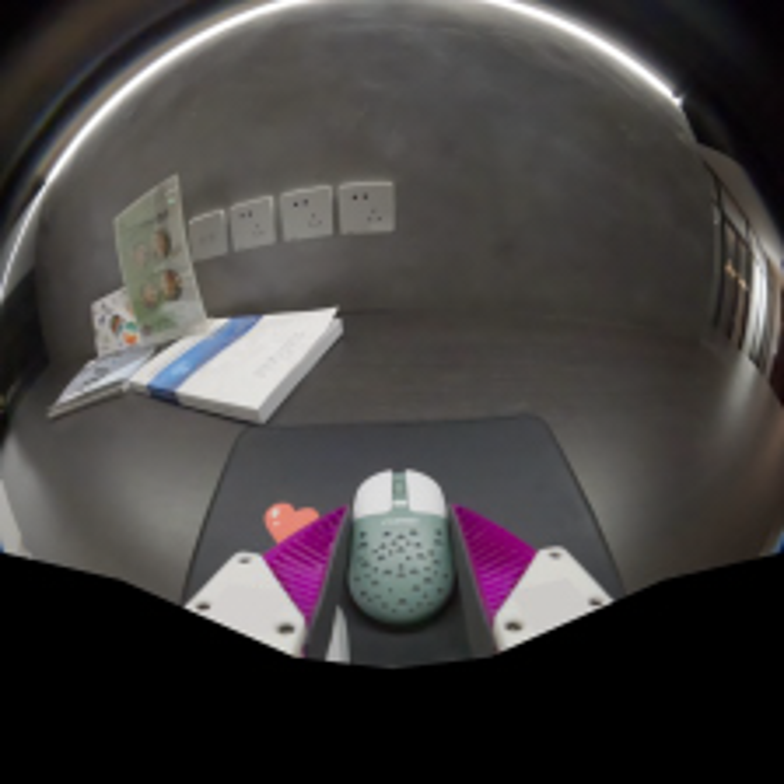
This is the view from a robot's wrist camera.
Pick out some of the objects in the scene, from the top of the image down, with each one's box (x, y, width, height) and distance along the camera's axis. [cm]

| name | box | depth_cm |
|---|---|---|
| white wall socket | [340, 182, 56, 52] | 43.4 |
| white wall socket | [280, 186, 56, 56] | 43.8 |
| white wall socket | [231, 196, 45, 56] | 43.8 |
| white wall socket | [189, 210, 39, 52] | 44.4 |
| white book with blue band | [130, 308, 213, 116] | 34.9 |
| black mouse pad | [186, 416, 437, 252] | 23.1 |
| green and white computer mouse | [350, 469, 105, 157] | 14.1 |

